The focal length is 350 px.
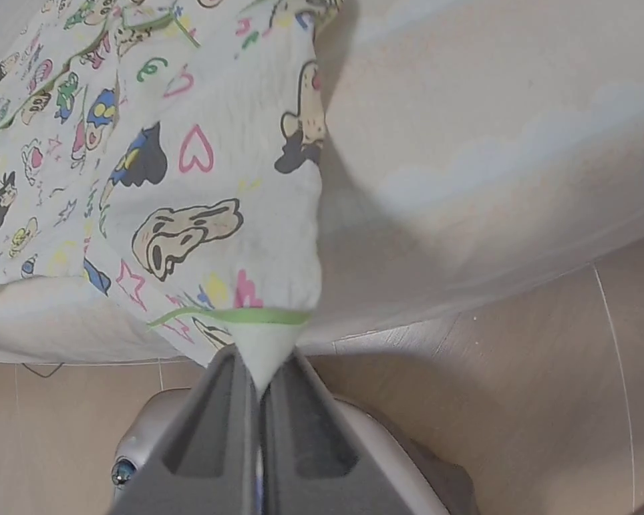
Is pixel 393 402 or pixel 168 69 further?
pixel 393 402

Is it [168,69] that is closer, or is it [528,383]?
[168,69]

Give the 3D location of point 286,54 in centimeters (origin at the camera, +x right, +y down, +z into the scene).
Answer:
(-1.1, -7.8, 11.9)

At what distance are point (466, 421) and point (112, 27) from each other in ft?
2.125

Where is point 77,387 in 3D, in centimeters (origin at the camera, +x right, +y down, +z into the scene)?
(-64.9, 40.5, 82.3)

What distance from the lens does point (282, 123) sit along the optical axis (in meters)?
0.122

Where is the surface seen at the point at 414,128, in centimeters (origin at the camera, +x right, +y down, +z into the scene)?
(3.8, -4.9, 13.0)

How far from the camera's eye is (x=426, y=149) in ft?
0.424

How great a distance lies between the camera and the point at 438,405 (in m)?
0.519

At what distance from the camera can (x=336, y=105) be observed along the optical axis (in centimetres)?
14.1

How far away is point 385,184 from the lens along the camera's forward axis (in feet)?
0.444

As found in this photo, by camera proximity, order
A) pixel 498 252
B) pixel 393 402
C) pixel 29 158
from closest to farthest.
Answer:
1. pixel 498 252
2. pixel 29 158
3. pixel 393 402

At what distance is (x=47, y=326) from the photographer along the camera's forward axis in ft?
0.793

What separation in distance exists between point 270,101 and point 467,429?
21.41 inches

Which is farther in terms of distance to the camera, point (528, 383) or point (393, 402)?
point (393, 402)

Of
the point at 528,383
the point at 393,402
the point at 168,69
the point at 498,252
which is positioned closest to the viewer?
the point at 498,252

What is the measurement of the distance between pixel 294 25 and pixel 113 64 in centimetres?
19.0

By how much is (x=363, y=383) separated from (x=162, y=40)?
541 mm

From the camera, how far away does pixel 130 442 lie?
0.391 metres

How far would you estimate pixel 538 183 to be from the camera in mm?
121

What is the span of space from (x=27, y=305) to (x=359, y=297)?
27.0cm

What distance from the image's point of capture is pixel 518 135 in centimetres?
11.8

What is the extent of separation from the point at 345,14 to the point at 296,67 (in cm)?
5.4
